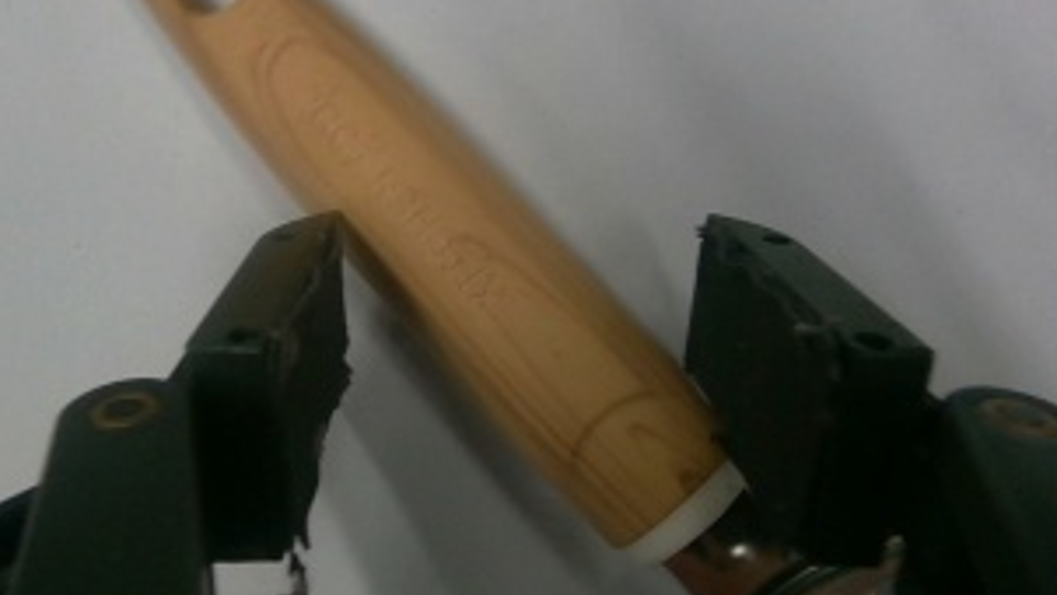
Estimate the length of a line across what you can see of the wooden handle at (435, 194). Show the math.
True size ≈ 2.2 cm
Edges: (363, 263), (477, 155)
Size in the image = √((477 − 363)² + (263 − 155)²) = 157 px
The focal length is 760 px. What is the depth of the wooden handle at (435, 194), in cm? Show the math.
Distance from the camera = focal length × true size / size in the image = 760 × 2.2 / 157 = 10.6 cm
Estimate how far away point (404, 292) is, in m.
0.106
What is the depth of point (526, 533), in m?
0.109
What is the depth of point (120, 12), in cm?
12.7
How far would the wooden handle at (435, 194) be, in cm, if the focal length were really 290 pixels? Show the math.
Distance from the camera = focal length × true size / size in the image = 290 × 2.2 / 157 = 4.1 cm
